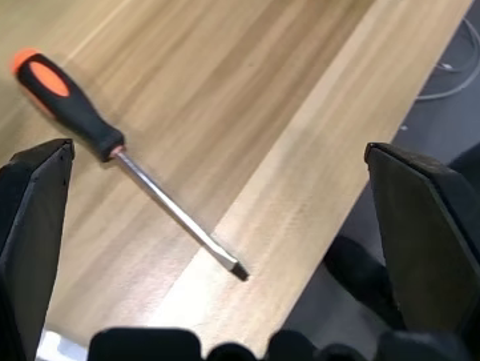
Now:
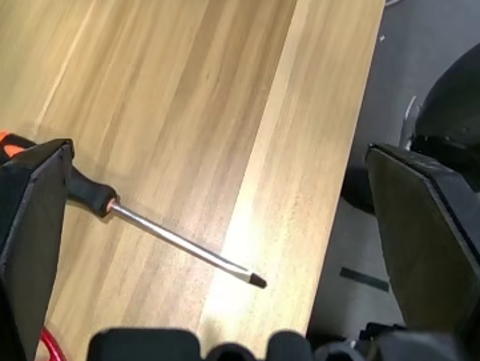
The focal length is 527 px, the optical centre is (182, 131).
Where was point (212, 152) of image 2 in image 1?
[231, 136]
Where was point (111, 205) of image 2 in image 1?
[116, 152]
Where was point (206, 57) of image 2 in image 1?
[253, 49]
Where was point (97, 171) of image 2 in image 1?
[113, 118]
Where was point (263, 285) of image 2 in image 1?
[244, 278]
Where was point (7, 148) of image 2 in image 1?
[33, 65]
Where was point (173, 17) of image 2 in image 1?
[233, 4]
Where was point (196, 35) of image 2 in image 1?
[249, 26]
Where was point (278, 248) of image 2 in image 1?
[270, 247]
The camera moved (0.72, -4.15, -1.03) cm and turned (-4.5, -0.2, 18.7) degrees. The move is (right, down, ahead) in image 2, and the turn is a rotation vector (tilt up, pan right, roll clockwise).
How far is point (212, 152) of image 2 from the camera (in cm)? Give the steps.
Match in image 1: (231, 136)
Lens distortion: small
Corrected for the turn = (231, 136) rotated by (4.5, 0.2, -18.7) degrees = (225, 79)
Parallax in y = 79 − 152 = -73 px
Pixels from centre = 79 − 131 = -52 px
Depth = (focal length × move down − pixels from centre × move ahead) / parallax = (527 × (-4.15) − (-52) × (-1.03)) / (-73) = (-2187.05 − 53.56) / (-73) = -2240.61 / (-73) = 30.7 cm
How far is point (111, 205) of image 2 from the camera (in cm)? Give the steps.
Match in image 1: (116, 152)
Lens distortion: small
Corrected for the turn = (116, 152) rotated by (4.5, 0.2, -18.7) degrees = (121, 131)
Parallax in y = 131 − 205 = -74 px
Pixels from centre = 131 − 131 = 0 px
Depth = (focal length × move down − pixels from centre × move ahead) / parallax = (527 × (-4.15) − 0 × (-1.03)) / (-74) = (-2187.05 − 0) / (-74) = -2187.05 / (-74) = 29.6 cm
